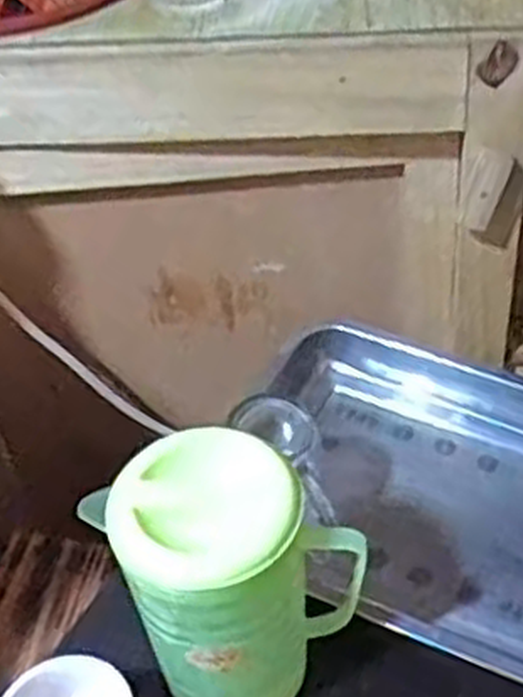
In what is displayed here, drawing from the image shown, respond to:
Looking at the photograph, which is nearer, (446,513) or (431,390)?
(446,513)

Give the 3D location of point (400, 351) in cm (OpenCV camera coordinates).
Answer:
(12.4, 0.3, 87.0)

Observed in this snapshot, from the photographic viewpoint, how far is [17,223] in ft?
2.872

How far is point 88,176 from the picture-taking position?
32.87 inches

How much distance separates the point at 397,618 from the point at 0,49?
50.8cm

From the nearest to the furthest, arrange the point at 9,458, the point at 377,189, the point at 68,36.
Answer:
the point at 68,36 < the point at 377,189 < the point at 9,458

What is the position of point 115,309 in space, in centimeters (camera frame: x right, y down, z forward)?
(-13.9, -3.7, 94.5)

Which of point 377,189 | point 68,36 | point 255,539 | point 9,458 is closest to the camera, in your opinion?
point 255,539

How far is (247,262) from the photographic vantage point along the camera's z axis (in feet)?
2.988

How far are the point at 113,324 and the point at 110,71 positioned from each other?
0.916ft

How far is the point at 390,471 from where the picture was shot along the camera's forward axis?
2.654 feet

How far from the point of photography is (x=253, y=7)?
0.775 metres

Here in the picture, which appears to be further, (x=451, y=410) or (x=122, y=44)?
(x=451, y=410)

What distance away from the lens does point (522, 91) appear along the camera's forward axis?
75.1cm

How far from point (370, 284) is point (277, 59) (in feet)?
0.894

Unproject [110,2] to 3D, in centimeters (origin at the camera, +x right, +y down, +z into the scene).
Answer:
(-11.7, -27.0, 77.7)

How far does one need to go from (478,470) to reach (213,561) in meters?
0.339

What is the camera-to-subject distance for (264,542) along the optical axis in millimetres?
539

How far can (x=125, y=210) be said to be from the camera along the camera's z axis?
0.864m

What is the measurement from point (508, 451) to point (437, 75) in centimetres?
31.1

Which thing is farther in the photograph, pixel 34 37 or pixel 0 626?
pixel 0 626

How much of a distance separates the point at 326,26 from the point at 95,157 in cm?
21.8

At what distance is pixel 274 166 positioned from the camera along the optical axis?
2.696ft
